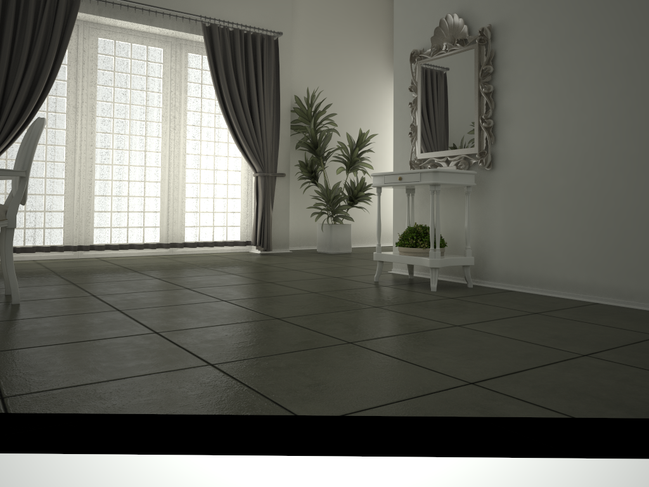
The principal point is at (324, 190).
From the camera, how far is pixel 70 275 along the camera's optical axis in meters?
4.36

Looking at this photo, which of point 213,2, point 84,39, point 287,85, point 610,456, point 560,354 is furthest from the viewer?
point 287,85

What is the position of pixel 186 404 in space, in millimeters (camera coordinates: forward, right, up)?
(1502, -370, -575)

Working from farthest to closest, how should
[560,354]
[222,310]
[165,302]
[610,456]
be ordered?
1. [165,302]
2. [222,310]
3. [560,354]
4. [610,456]

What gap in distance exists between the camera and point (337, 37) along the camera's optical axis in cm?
784

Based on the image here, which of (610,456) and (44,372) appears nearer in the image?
(610,456)

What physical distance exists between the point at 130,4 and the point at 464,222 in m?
4.22

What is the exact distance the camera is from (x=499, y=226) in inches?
152

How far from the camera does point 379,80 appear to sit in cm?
826

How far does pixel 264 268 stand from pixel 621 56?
321 cm

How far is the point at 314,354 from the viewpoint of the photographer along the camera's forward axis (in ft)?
6.70

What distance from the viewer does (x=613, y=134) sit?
322 centimetres

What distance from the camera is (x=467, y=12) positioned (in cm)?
415

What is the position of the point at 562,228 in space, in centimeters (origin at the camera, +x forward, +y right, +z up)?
(347, 148, -24)

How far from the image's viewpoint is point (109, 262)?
5.40m

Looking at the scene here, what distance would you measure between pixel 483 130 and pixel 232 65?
337 centimetres

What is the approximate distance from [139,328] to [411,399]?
138 centimetres

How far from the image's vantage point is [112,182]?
5775 mm

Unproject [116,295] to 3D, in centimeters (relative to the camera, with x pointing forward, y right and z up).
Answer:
(339, -126, -63)

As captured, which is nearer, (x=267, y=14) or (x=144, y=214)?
(x=144, y=214)

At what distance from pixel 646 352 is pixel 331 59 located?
20.6ft

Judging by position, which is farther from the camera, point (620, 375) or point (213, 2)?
point (213, 2)

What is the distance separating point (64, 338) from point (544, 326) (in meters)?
2.08
